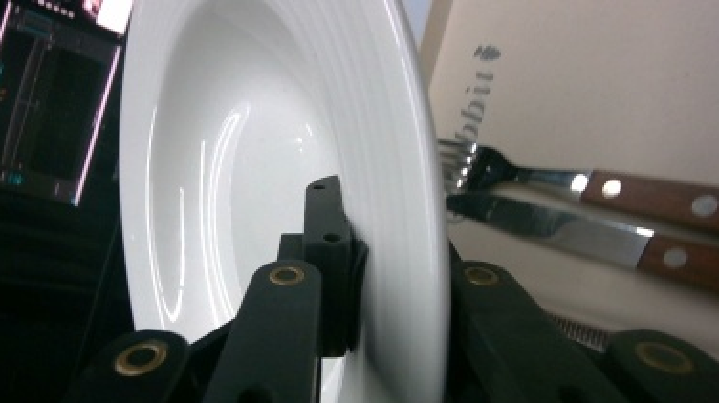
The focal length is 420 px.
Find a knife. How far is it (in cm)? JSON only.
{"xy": [691, 262], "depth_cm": 12.4}
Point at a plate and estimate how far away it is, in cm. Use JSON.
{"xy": [274, 100], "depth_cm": 16.9}
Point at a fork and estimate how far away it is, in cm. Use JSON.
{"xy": [695, 205], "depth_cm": 12.6}
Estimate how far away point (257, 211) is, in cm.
18.4
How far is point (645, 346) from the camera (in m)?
0.062
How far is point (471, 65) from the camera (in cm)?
23.7
